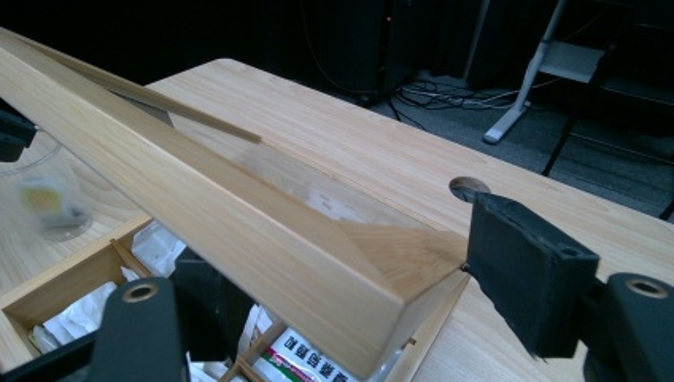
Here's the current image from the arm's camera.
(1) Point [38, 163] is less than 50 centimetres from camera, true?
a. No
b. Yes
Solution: b. Yes
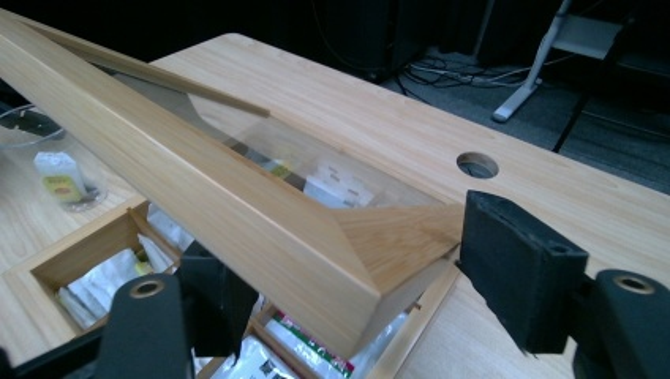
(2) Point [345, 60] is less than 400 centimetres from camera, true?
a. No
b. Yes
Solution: b. Yes
